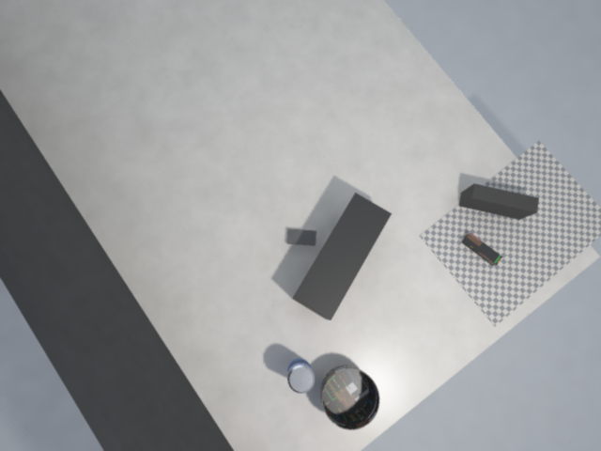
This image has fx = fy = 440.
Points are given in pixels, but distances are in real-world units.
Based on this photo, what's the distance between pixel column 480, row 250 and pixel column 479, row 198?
12.3 cm.
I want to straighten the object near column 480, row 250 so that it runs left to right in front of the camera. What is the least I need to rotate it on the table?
39°.
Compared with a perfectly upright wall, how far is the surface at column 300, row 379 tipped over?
90°.
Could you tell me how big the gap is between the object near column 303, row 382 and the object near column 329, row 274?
10.0 cm.
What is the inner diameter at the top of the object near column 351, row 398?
11.4 cm.
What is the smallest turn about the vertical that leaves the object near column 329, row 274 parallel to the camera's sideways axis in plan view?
59°.
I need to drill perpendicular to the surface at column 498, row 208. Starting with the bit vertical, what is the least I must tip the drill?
88°.
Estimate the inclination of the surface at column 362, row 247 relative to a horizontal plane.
0°.
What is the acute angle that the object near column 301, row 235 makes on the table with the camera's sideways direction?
4°.
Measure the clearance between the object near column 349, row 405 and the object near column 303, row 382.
2.5 cm.
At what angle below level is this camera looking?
79°.
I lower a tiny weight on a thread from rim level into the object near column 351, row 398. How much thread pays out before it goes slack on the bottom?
9.5 cm.
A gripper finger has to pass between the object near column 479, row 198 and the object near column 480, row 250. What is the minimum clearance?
6.4 cm.
